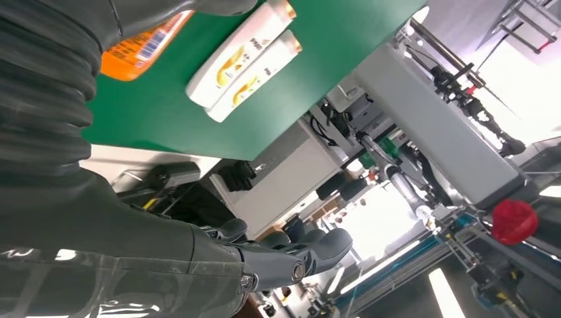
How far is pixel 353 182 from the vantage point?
269.3 centimetres

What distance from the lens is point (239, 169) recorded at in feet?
9.558
